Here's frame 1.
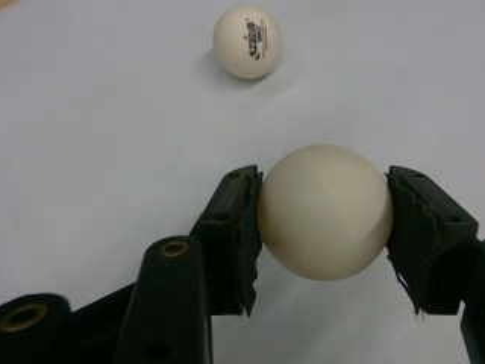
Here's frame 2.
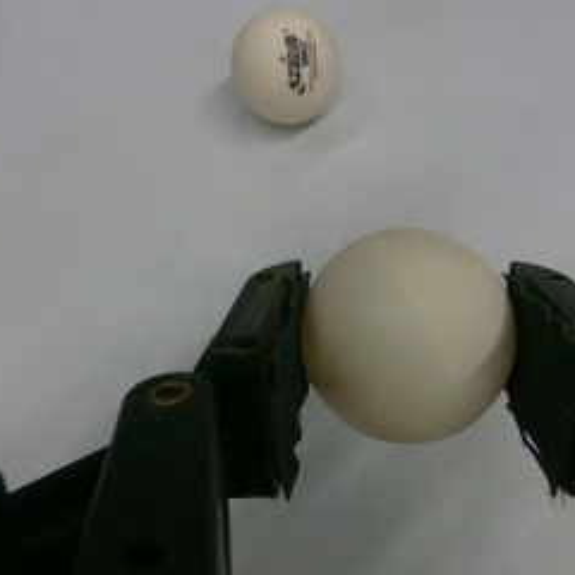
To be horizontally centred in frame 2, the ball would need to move left.
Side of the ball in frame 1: right.
